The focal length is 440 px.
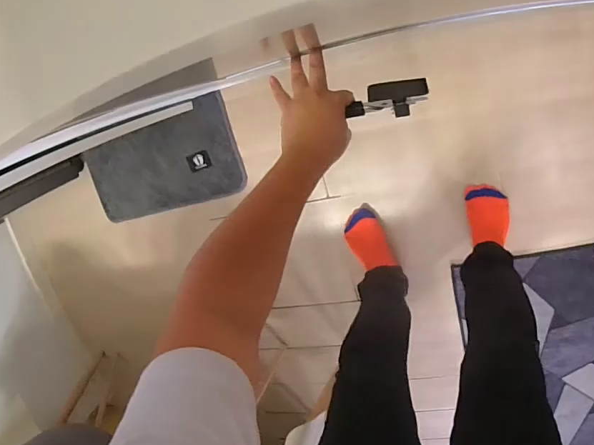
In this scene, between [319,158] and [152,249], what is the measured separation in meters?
0.991

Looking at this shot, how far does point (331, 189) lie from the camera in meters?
1.056

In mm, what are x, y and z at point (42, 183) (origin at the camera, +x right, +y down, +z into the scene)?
(-711, -99, 1066)

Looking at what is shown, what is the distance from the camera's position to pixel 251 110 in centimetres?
108.9

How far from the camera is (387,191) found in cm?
101.3

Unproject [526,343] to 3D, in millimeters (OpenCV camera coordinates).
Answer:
(362, 201, 624)

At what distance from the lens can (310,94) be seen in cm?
48.9

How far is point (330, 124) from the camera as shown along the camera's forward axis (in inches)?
18.78

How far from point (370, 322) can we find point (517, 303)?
293 mm

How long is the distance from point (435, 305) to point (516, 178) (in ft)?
1.228

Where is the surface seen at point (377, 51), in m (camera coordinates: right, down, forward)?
(0.161, -0.367, 0.883)

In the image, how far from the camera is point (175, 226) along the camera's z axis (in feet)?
4.189

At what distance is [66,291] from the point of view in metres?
1.481

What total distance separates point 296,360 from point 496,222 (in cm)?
70.6

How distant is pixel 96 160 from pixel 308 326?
824 mm

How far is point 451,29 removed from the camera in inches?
32.06

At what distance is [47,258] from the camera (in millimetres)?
1466
